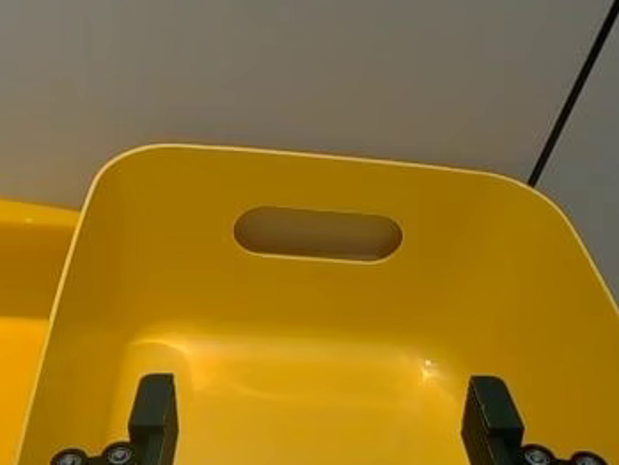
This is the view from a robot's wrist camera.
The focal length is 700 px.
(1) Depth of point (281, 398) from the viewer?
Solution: I'd say 35.3 centimetres.
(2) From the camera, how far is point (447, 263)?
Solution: 35.3 centimetres or so.
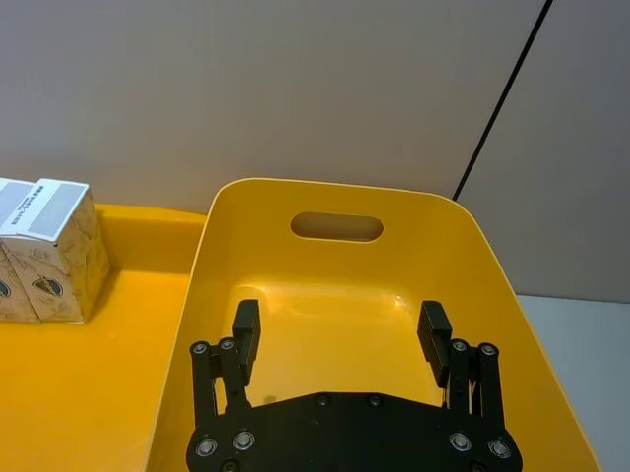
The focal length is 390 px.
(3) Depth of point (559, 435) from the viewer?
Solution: I'd say 20.5 centimetres.
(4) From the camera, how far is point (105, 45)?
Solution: 24.0 centimetres or so.
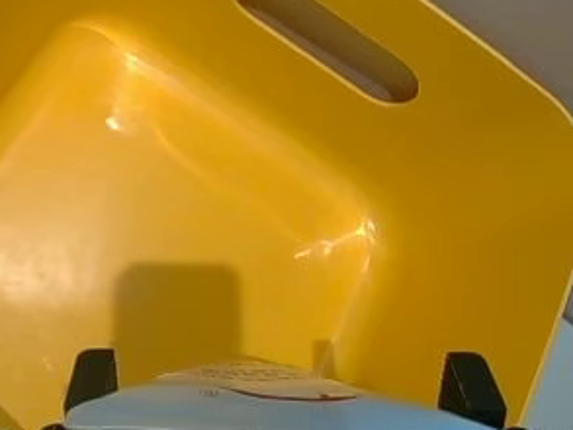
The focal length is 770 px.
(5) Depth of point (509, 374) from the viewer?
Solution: I'd say 25.1 centimetres.
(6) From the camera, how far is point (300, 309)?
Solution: 34.3 centimetres or so.
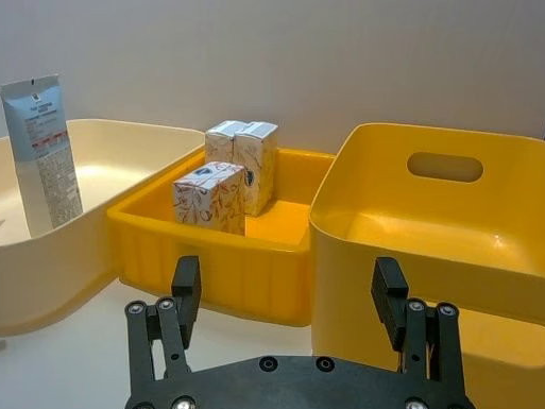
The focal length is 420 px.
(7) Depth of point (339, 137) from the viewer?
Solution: I'd say 51.3 centimetres.
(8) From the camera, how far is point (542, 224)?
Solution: 42.6 centimetres or so.
